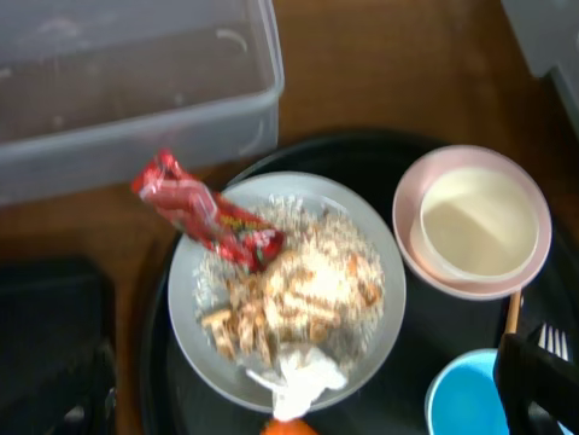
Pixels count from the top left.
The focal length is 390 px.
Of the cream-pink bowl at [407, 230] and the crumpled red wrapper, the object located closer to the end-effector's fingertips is the crumpled red wrapper.
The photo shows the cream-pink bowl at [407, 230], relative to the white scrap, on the right.
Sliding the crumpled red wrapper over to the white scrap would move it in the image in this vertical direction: down.
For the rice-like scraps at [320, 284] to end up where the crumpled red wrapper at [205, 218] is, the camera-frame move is 7.1 centimetres left, 5.2 centimetres up and 7.5 centimetres back.
